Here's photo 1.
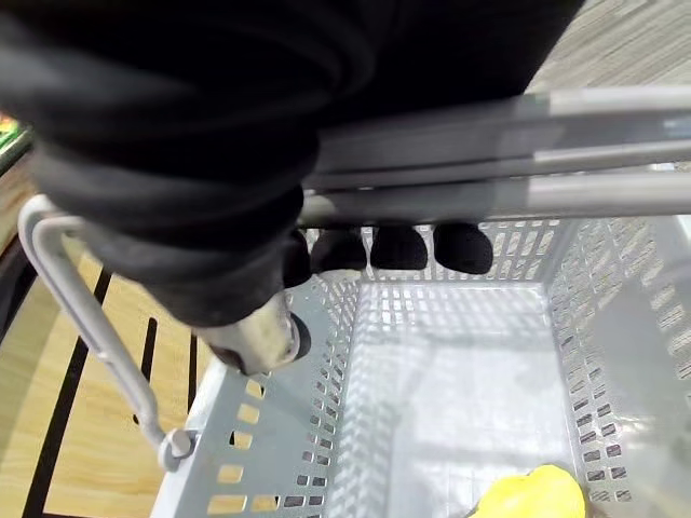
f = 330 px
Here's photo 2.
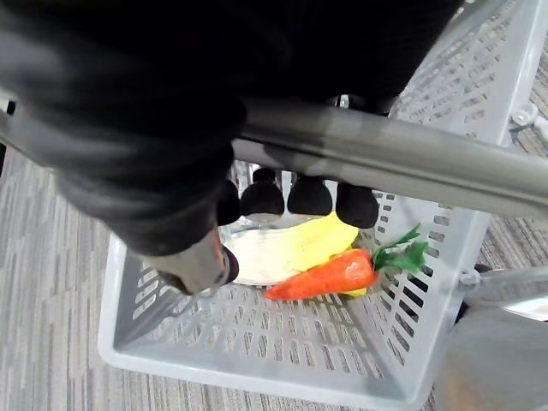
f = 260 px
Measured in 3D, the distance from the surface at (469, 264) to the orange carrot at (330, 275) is 14.2 cm.
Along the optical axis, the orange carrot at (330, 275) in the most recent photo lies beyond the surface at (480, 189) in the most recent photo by 22.8 cm.
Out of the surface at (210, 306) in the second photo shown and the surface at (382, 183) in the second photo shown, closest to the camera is the surface at (382, 183) in the second photo shown.
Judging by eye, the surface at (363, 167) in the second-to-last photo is 7.9 cm from the camera.
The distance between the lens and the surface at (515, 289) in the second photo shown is 20.1 cm.
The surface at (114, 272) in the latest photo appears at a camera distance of 22.9 cm.
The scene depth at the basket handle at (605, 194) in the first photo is 7.0 cm.
